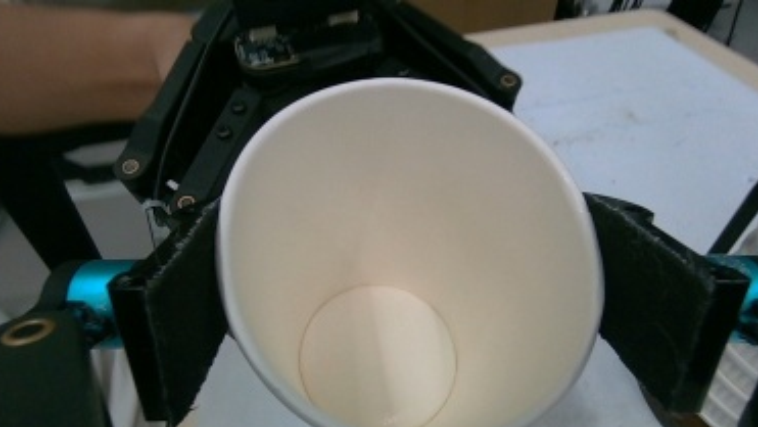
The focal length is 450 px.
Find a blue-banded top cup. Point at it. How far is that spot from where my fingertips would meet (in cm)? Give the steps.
Where the fingertips would meet: pixel (404, 270), depth ~ 11.2 cm
Blue-banded top cup: pixel (409, 262), depth ~ 12.4 cm
Forward = object depth - fingertip depth = 12.4 - 11.2 = 1.2 cm
Right of the fingertips ~ 0.2 cm
Down from the fingertips ~ -0.2 cm
Straight-line distance = sqrt(forward**2 + right**2 + down**2) = sqrt(1.2**2 + 0.2**2 + (-0.2)**2) = 1.2 cm
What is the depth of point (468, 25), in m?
1.828
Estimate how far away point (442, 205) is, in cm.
10.7
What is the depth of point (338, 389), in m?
0.107
